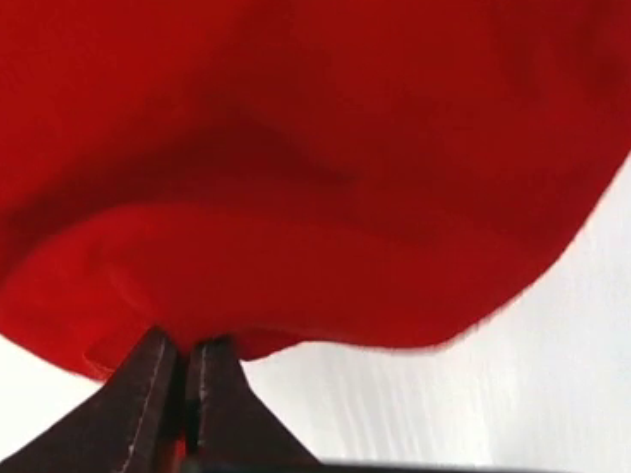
Q: Tell me the distance from the viewpoint to the spot at pixel [227, 67].
A: 20.4cm.
Q: How far away from the viewer does the spot at pixel [204, 206] sit?
A: 20.4cm.
Q: quick q: the spot at pixel [561, 48] under 9cm from the cam?
A: No.
Q: Of the two, the spot at pixel [336, 419] and the spot at pixel [480, 60], which is closest to the camera?
A: The spot at pixel [480, 60].
Q: What distance is there between the spot at pixel [367, 251] and the spot at pixel [614, 127]?
A: 7.1cm.
Q: What distance is there between the spot at pixel [561, 48] and the spot at pixel [480, 60]?
A: 1.9cm.
